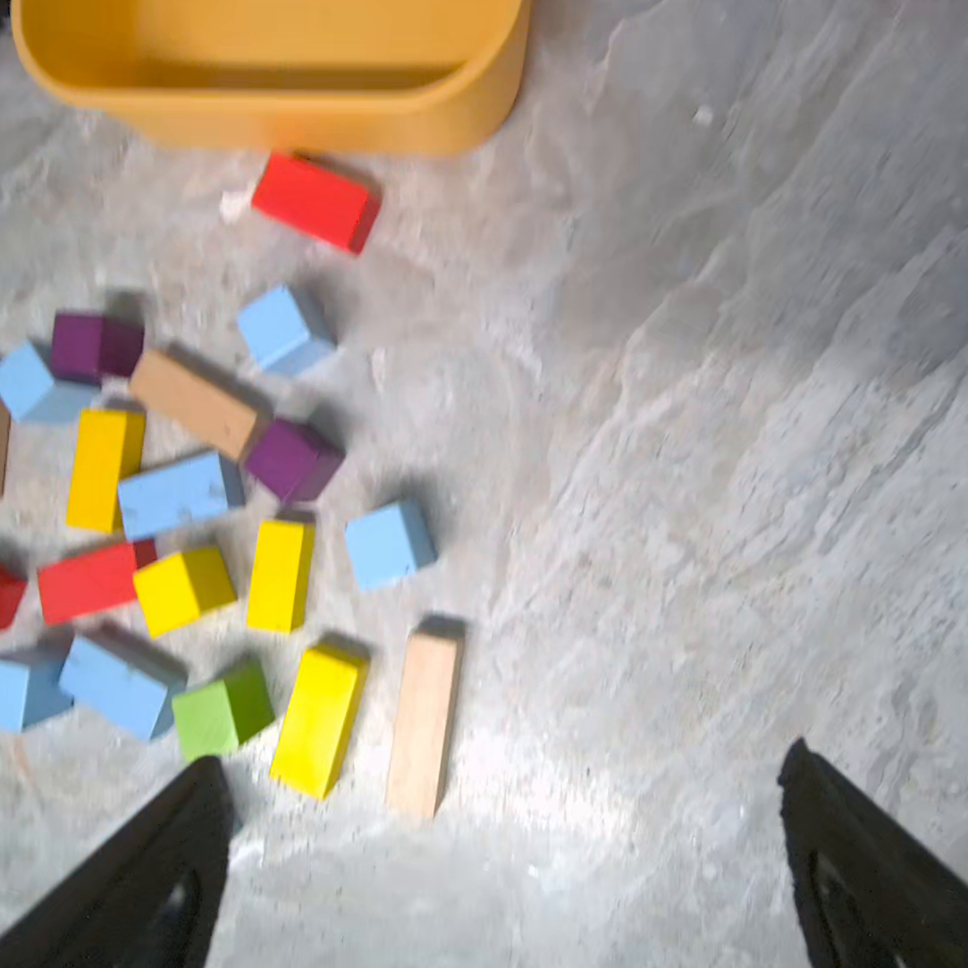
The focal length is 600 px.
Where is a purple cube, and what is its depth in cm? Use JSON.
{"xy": [295, 462], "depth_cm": 29.3}
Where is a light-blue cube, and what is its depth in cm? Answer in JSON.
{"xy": [283, 328], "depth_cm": 29.9}
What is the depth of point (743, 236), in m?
0.292
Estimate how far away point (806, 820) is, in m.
0.092
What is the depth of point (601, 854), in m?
0.281
